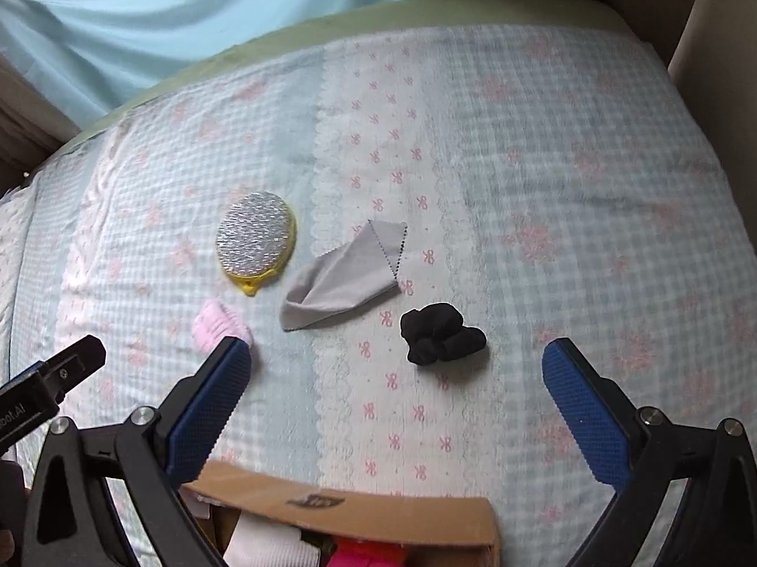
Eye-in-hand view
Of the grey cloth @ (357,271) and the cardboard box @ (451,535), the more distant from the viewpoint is the grey cloth.
